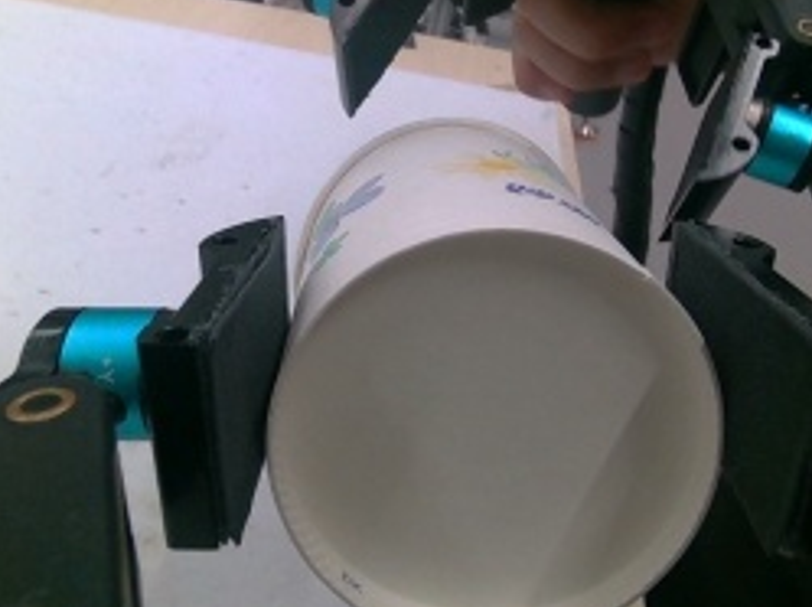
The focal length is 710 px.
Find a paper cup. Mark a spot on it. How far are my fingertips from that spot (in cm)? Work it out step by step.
Where the fingertips would meet: pixel (474, 310), depth ≈ 11.4 cm
Paper cup: pixel (497, 412), depth ≈ 8.2 cm
Forward = object depth - fingertip depth = 8.2 - 11.4 = -3.2 cm
Right of the fingertips ≈ 0.0 cm
Down from the fingertips ≈ 1.0 cm
Distance = sqrt(forward^2 + right^2 + down^2) = sqrt((-3.2)^2 + 0.0^2 + 1.0^2) = 3.4 cm
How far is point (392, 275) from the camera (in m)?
0.08
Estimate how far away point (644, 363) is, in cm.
8.1
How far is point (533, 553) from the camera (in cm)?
8.5
